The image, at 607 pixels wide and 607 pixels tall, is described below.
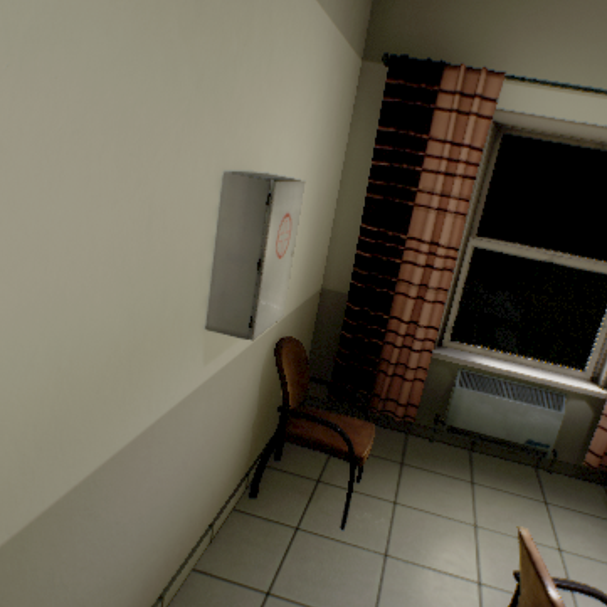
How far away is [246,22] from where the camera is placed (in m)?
1.86

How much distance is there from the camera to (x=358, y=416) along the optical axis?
4.27m

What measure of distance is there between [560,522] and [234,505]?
2101mm

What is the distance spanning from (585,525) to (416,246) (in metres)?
2.16

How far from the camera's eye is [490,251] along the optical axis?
3.89 meters

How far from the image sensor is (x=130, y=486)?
1.76 m

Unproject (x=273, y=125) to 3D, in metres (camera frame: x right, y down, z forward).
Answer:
(-0.12, -0.74, 2.32)

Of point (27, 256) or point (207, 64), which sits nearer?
point (27, 256)

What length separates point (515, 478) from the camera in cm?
378

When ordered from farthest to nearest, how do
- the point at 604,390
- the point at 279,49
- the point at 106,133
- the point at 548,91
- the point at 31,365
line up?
1. the point at 604,390
2. the point at 548,91
3. the point at 279,49
4. the point at 106,133
5. the point at 31,365

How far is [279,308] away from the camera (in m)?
2.30

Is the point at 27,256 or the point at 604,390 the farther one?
the point at 604,390

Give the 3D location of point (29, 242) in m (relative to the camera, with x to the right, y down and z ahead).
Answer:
(-0.54, -0.12, 1.11)

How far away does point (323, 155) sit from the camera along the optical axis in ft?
10.8

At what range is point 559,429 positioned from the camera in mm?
3771

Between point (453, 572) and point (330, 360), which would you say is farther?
point (330, 360)

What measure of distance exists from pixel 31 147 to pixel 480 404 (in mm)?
3521

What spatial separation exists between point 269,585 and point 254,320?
4.46 ft

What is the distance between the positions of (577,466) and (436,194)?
2.30 m

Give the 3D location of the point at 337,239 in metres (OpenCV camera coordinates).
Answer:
(0.26, -0.47, 4.04)

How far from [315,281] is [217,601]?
218 cm

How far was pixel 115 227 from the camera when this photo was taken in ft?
4.52

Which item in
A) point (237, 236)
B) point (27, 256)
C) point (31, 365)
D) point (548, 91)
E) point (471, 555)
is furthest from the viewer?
point (548, 91)
